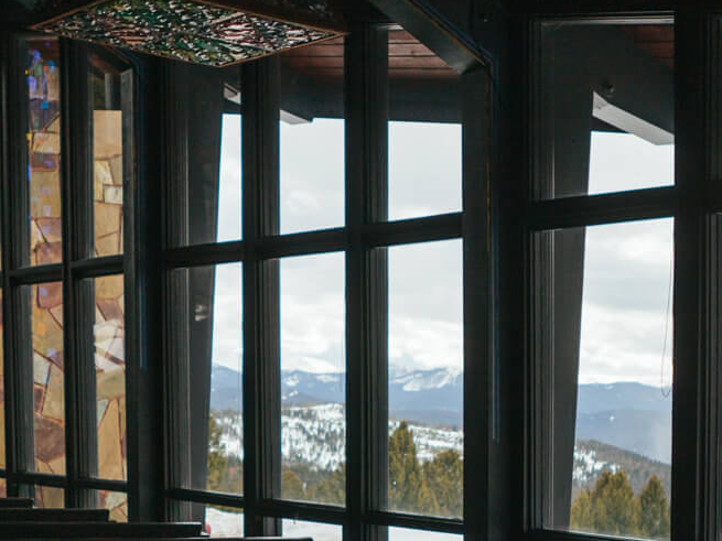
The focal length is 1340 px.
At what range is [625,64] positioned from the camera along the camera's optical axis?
5359 mm

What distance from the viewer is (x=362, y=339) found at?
20.3 feet

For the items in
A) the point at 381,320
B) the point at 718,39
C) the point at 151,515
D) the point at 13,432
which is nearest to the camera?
the point at 718,39

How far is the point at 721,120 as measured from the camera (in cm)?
500

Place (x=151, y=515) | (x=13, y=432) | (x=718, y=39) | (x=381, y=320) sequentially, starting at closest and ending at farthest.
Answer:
(x=718, y=39) < (x=381, y=320) < (x=151, y=515) < (x=13, y=432)

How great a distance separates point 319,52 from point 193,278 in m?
1.50

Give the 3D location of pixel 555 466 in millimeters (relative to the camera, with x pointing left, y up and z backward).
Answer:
(-781, -801, -5497)

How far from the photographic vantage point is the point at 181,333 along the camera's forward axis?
289 inches

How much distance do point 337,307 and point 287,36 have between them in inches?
101

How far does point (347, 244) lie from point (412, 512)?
1274 mm

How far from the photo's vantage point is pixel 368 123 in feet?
20.5

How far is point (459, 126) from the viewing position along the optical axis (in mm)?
5882

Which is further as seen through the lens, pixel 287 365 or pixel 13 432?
pixel 13 432

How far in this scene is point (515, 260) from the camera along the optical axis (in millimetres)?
5531

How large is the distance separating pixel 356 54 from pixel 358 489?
201cm

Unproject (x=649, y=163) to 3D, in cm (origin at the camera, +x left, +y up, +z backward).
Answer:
(-107, 39, -517)

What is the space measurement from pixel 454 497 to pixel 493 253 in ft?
3.55

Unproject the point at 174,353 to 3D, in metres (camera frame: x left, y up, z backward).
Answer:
(1.03, -0.46, -7.37)

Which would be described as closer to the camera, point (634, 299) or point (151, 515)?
point (634, 299)

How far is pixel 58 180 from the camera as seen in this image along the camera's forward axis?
333 inches

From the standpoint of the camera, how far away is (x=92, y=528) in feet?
14.3

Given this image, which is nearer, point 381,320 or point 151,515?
point 381,320

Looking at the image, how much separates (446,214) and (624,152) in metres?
0.88
